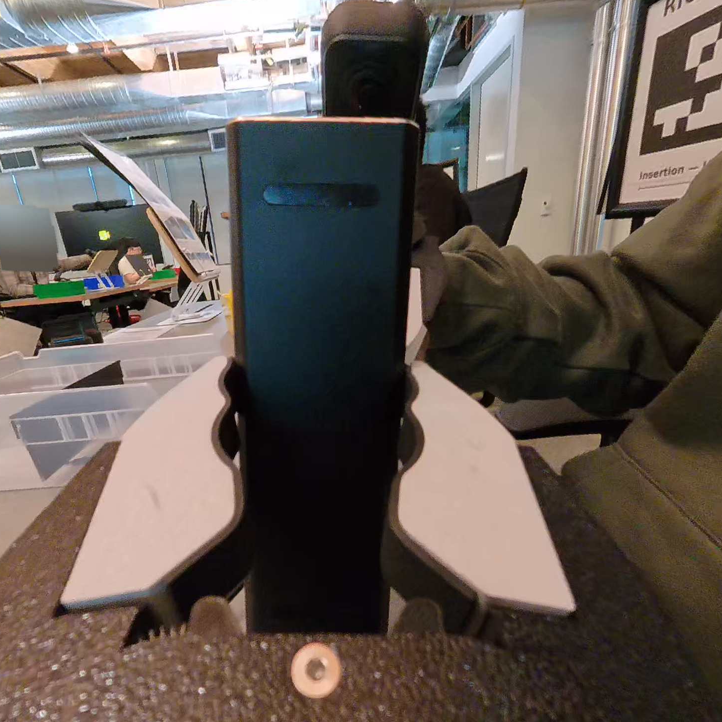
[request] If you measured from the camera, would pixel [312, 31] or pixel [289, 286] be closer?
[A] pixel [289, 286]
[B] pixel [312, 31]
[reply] [A] pixel [289, 286]
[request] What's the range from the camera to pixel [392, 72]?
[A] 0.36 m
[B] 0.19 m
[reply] [B] 0.19 m
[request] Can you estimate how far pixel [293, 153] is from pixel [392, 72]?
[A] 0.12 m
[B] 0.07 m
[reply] [A] 0.12 m
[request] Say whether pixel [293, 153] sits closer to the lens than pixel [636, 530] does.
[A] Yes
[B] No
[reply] [A] Yes
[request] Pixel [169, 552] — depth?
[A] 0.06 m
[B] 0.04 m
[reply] [A] 0.06 m
